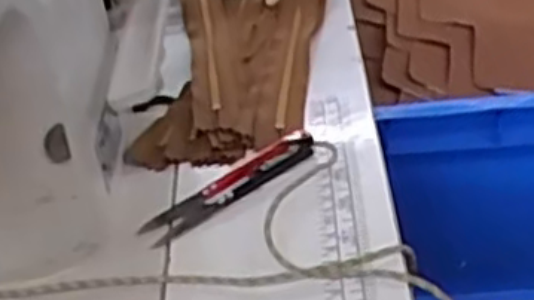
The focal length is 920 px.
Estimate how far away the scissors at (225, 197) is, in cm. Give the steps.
Edge pixels: (141, 234), (307, 133)
True size across the view ≈ 10.2 cm
Apparent size = √((307 - 141)² + (234 - 133)²) = 194 px
Depth = focal length × true size / apparent size = 920 × 10.2 / 194 = 48.4 cm
